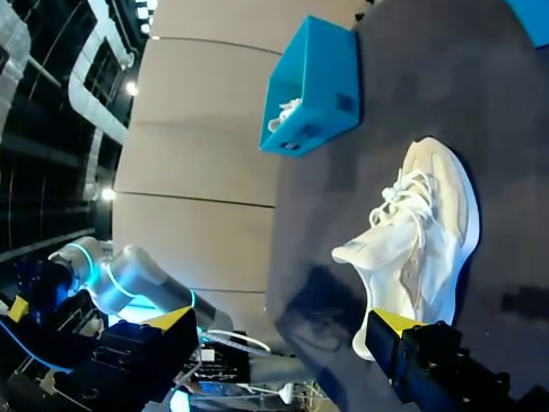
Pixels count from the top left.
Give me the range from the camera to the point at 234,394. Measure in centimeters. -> 174.1 centimeters
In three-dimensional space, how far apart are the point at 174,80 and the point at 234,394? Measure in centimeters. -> 295.9 centimeters
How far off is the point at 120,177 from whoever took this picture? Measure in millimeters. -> 1718 millimeters
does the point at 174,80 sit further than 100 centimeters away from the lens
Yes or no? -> yes
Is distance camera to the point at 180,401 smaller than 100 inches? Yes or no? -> yes
